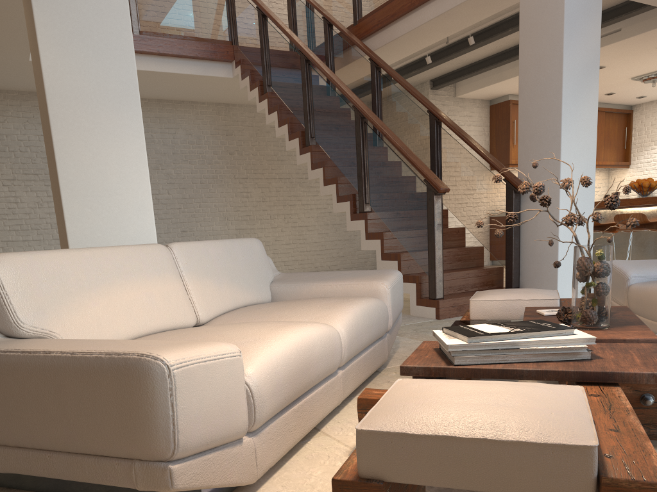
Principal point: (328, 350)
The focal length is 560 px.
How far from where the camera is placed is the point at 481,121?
31.4 ft

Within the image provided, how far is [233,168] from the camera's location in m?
9.13

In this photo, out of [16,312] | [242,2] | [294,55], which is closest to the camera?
[16,312]

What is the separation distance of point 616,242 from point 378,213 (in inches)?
122

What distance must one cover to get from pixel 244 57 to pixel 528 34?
4142 mm

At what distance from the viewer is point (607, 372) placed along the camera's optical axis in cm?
136

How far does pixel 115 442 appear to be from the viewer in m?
1.28

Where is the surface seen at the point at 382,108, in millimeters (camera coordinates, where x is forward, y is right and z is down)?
(6332, 614, -2738)

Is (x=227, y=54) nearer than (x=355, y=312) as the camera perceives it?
No

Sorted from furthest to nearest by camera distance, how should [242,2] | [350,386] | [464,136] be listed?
[242,2] > [464,136] > [350,386]

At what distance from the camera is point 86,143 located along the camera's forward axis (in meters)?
2.82

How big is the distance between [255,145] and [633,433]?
9107 millimetres

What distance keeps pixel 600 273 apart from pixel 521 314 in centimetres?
81

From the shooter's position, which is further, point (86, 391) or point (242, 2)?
point (242, 2)

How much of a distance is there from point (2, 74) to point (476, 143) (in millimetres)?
5741

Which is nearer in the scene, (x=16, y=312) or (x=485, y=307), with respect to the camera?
(x=16, y=312)

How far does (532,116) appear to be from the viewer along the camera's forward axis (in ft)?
15.4

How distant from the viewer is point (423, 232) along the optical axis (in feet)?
15.4

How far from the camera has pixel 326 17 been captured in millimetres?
6941

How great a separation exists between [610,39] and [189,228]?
249 inches

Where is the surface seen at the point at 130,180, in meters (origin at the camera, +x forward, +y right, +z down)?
(2.94, -1.04, -0.89)

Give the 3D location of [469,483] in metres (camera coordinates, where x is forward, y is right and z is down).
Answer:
(0.96, 0.24, 0.23)

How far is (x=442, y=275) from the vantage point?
462cm
